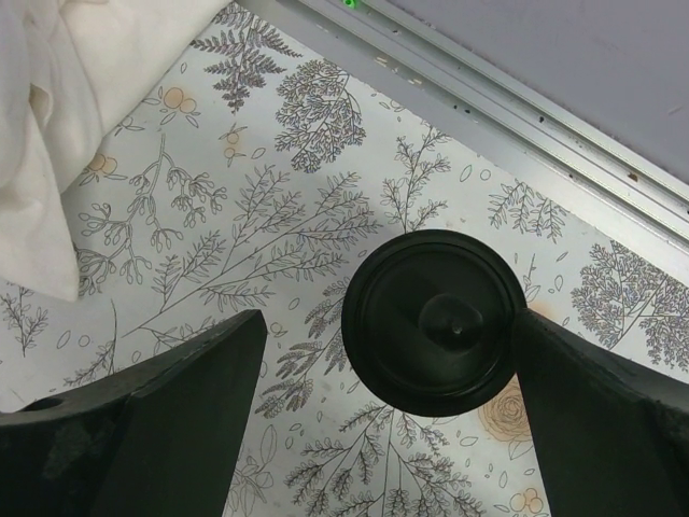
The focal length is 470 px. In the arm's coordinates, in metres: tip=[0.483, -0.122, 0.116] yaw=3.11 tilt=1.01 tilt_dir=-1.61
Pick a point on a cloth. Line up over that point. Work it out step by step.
Cloth: at (46, 65)
Going straight down, the gripper lands at: (386, 320)
Gap right in the picture ≈ -0.166 m
Gap up in the picture ≈ 0.126 m
Picture right, in the arm's axes = (cos(yaw), sin(yaw)) = (cos(3.11), sin(3.11)) = (-1.000, 0.032)
Picture up, in the arm's axes = (-sin(yaw), cos(yaw)) = (-0.032, -1.000)
Move = gap right × picture right + gap up × picture up = -0.166 × (-1.000, 0.032) + 0.126 × (-0.032, -1.000) = (0.162, -0.131) m
Goal = tip + move = (0.483, -0.122) + (0.162, -0.131) = (0.645, -0.253) m
Length of the move = √(0.162² + (-0.131)²) = 0.208 m
Lined up before moving (within 0.02 m)? 0.208 ≥ 0.02, so no
